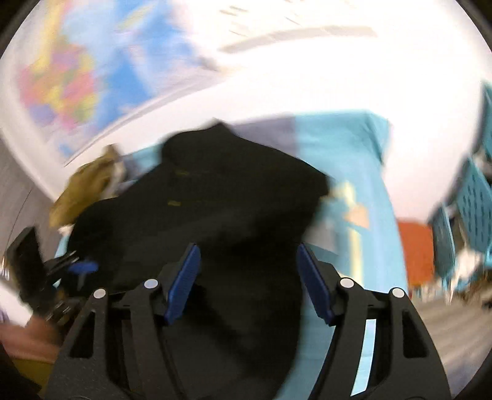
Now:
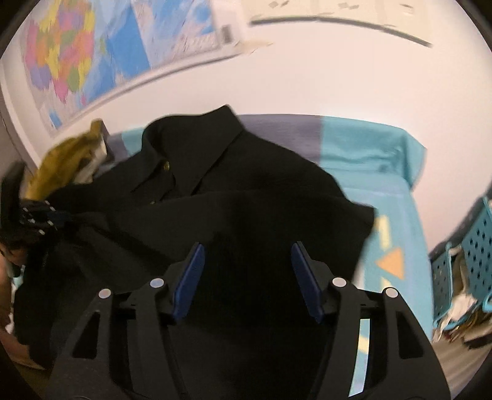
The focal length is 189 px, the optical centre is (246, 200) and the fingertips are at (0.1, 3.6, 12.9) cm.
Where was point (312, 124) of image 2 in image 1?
[288, 121]
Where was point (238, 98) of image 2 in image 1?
[225, 111]
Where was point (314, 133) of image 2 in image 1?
[291, 128]
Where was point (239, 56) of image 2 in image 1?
[219, 79]
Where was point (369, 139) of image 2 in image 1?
[337, 124]
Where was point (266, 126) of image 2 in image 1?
[252, 128]
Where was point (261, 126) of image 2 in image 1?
[249, 130]
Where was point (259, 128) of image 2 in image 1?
[247, 131]
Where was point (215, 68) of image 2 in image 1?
[202, 91]
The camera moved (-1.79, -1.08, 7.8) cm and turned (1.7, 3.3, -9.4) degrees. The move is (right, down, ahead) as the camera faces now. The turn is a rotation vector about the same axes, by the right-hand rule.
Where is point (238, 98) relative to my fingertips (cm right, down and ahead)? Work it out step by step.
Same point in image 1: (225, 111)
Lens distortion: too large to triangulate
Estimated depth ≈ 26.2 cm
Right of the camera ≈ -1.2 cm
Down from the camera ≈ -15.8 cm
From the fingertips = (right, down, depth) - fingertips = (-1.2, -15.8, 26.2) - (0.1, 3.6, 12.9) = (-1.3, -19.4, 13.3) cm
Would the fingertips close on that exact spot? no
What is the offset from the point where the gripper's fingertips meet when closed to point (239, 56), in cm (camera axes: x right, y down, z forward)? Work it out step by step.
Same point in image 1: (219, 79)
Lens distortion: too large to triangulate
Estimated depth ≈ 20.9 cm
Right of the camera ≈ -0.9 cm
Down from the camera ≈ -20.2 cm
From the fingertips = (right, down, depth) - fingertips = (-0.9, -20.2, 20.9) - (0.1, 3.6, 12.9) = (-1.0, -23.8, 8.0) cm
Would the fingertips close on that exact spot? no
